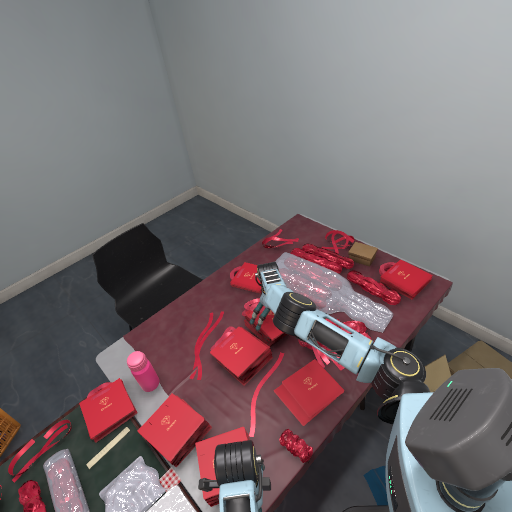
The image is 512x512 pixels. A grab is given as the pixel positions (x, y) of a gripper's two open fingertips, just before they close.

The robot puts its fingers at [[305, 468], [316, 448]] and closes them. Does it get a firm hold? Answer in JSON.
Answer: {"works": false, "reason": "off_balance"}

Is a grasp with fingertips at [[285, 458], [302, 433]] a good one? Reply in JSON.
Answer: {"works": true}

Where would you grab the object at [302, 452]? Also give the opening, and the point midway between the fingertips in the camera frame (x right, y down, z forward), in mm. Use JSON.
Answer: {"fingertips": [[288, 457], [302, 437]], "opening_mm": 71, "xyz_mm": [120, 577, 1063]}

